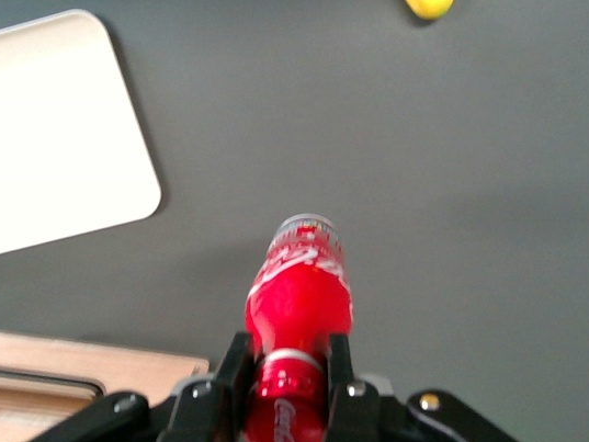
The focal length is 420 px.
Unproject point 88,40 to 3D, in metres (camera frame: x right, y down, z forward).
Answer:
(-0.252, -0.222, 0.518)

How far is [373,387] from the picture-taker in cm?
10.8

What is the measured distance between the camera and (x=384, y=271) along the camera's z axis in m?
0.589

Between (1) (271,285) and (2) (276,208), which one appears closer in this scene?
(1) (271,285)

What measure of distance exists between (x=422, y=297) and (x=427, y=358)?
0.099 m

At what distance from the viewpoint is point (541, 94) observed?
0.520 m

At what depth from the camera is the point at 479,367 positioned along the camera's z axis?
625 millimetres

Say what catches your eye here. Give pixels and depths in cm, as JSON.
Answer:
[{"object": "coke bottle", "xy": [296, 310], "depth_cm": 15.8}]

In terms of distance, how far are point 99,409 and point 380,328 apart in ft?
1.800

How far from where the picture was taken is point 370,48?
20.21 inches

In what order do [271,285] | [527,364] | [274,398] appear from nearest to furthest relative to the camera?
[274,398], [271,285], [527,364]

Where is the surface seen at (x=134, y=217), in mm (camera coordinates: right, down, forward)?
(-215, -5, 576)

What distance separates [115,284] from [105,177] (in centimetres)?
15.4

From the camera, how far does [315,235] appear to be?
8.83 inches

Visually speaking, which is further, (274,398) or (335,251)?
(335,251)

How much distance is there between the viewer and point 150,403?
1.750ft

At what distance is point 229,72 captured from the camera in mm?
526

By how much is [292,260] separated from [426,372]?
52.7 cm
